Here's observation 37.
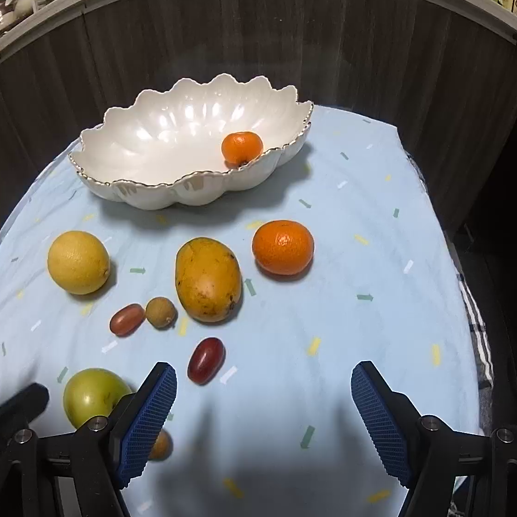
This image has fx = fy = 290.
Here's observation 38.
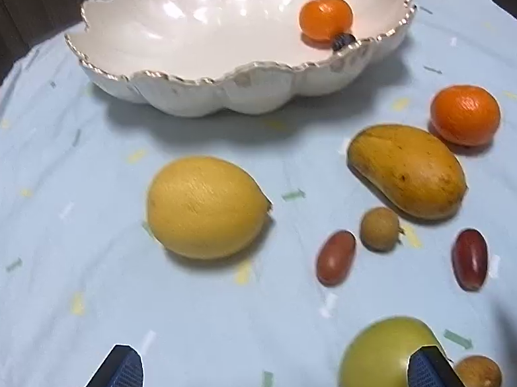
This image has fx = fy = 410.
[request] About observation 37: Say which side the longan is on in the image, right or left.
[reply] left
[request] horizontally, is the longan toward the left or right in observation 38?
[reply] right
